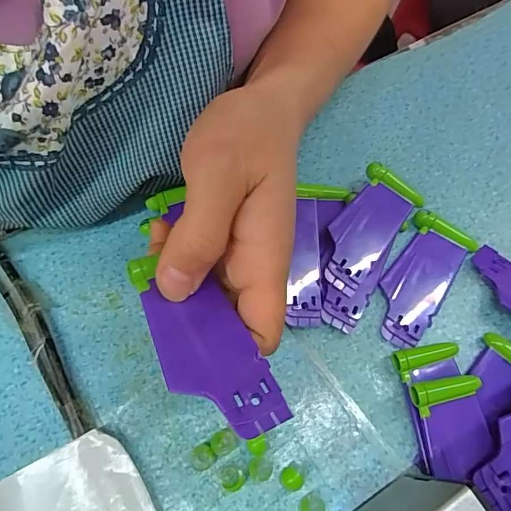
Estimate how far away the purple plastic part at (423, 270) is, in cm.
26.9
